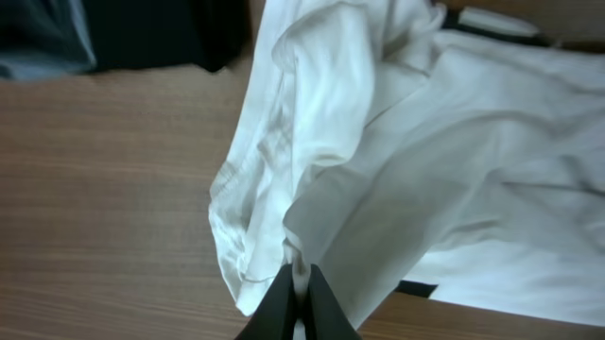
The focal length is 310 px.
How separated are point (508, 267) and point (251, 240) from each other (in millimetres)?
186

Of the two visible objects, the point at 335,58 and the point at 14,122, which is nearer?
the point at 335,58

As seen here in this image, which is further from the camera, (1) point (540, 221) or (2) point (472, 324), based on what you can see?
(2) point (472, 324)

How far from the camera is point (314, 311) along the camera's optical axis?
65mm

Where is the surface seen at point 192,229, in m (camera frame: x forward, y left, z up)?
(0.246, 0.089, -0.047)

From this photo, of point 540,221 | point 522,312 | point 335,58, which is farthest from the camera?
point 522,312

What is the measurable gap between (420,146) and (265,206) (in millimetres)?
106

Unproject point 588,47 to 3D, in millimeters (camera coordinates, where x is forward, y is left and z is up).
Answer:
(169, -158, 68)

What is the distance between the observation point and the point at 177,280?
27.0cm

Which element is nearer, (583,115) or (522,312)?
(583,115)

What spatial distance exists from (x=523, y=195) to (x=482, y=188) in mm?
29

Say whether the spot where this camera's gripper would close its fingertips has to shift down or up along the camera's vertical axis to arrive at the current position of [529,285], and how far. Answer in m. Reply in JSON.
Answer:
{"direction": "down", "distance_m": 0.053}

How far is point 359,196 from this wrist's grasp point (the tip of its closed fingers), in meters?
0.10

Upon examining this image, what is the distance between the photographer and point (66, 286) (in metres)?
0.29

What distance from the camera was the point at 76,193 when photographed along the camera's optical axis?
0.796ft

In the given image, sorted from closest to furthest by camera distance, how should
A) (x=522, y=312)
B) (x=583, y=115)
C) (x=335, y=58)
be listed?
(x=335, y=58), (x=583, y=115), (x=522, y=312)

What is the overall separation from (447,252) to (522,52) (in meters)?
0.14

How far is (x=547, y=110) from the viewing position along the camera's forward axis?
178mm

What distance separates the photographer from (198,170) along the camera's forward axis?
22.3 cm

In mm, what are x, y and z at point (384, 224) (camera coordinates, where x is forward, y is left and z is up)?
(189, -50, -33)

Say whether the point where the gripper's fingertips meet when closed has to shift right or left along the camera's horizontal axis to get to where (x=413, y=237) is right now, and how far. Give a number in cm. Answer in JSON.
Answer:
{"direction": "right", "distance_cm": 7.0}

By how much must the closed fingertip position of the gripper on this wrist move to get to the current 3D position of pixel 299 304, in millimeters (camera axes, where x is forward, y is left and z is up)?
(-17, 0, 0)

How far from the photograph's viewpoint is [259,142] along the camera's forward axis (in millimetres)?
200

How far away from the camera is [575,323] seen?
0.25 meters

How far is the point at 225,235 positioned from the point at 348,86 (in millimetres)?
135

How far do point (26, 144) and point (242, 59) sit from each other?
18.2 centimetres

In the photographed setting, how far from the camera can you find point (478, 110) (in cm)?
18.1
